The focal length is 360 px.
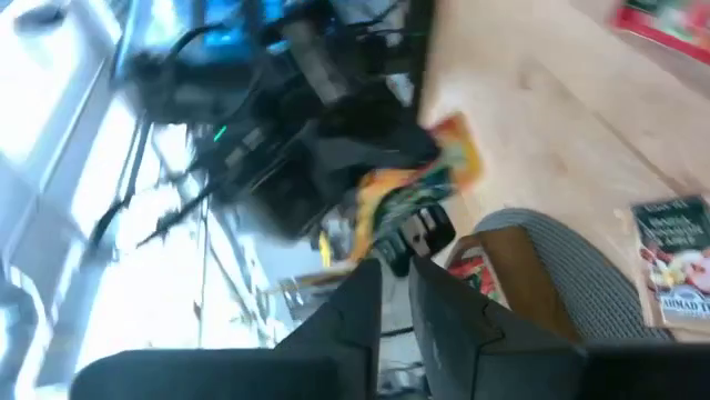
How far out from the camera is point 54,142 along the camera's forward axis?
281.7 centimetres

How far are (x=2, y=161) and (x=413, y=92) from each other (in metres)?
3.081

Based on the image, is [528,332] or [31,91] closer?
[528,332]

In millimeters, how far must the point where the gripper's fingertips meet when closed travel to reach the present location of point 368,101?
124

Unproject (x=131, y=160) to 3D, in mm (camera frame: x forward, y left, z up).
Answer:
(3207, 2042, 385)

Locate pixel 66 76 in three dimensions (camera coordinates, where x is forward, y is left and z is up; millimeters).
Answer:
(3017, 2484, 1080)

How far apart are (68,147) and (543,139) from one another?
365.1 centimetres

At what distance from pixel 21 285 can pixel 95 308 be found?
551mm

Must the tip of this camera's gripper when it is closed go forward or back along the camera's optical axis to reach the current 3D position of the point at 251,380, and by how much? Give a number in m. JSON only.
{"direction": "back", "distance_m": 0.074}

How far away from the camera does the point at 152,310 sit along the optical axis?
2909mm

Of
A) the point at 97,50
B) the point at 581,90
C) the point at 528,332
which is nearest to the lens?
the point at 528,332

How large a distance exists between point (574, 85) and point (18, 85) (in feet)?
11.947

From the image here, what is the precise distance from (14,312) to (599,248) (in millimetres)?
3172

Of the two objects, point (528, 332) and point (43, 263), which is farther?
point (43, 263)

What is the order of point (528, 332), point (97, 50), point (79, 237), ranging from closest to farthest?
point (528, 332) < point (79, 237) < point (97, 50)

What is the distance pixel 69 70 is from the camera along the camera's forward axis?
10.044 ft

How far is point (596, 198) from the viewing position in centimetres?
26.0

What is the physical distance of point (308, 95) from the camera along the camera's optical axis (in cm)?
21.0

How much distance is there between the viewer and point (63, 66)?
3007 millimetres

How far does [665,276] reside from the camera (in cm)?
21.0

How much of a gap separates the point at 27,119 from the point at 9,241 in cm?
94.1

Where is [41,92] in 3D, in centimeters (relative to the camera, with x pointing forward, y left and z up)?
(278.7, 248.5, 86.7)

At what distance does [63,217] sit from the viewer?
2754mm

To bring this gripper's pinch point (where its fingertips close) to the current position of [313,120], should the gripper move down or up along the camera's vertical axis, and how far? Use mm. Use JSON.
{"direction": "up", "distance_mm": 67}

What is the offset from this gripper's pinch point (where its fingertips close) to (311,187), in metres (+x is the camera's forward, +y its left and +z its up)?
(0.129, 0.041, 0.030)

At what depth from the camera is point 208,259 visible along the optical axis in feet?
10.254

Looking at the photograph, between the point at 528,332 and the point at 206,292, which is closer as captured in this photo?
the point at 528,332
